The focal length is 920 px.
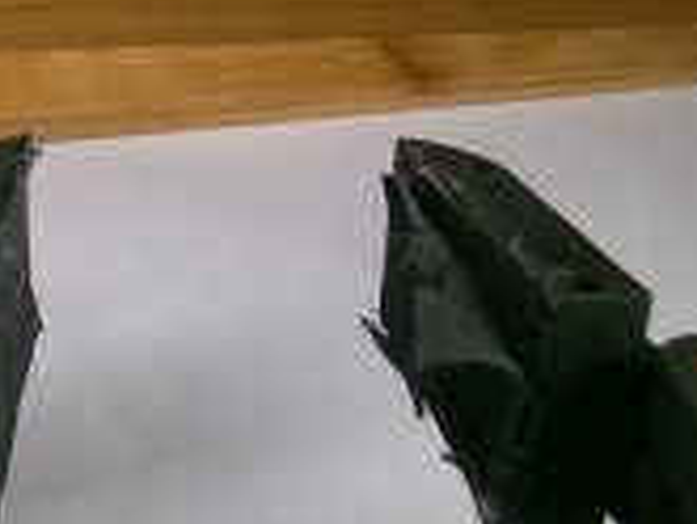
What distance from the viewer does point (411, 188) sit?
106 mm

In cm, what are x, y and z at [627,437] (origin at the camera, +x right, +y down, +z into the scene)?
(2.2, 1.4, 8.4)

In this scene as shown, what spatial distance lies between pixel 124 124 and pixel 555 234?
138mm

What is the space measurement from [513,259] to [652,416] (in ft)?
0.05

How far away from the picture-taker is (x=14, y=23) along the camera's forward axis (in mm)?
209

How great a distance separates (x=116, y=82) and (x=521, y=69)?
0.420 feet

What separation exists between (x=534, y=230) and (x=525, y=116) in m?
0.20

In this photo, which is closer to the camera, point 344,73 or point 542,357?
point 542,357

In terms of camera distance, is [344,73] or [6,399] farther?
[344,73]

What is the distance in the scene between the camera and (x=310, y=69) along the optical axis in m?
0.24

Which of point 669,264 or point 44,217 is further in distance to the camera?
point 669,264

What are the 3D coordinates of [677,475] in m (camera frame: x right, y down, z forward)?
(0.023, 0.015, 0.074)

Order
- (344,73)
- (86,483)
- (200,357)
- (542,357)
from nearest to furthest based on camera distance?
(542,357) < (86,483) < (200,357) < (344,73)

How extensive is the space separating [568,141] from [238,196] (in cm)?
11.4

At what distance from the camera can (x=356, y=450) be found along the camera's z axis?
180 millimetres

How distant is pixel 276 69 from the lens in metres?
0.23

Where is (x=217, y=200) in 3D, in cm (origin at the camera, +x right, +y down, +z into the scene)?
(-3.0, -1.4, 20.6)

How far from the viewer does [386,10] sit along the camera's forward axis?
0.931 feet

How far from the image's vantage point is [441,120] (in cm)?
26.3

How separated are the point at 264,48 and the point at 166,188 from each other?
53mm

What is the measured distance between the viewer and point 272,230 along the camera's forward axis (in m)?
0.21

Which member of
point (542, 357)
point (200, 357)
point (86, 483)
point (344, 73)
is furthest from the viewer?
point (344, 73)

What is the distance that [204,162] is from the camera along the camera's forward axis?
0.698 ft
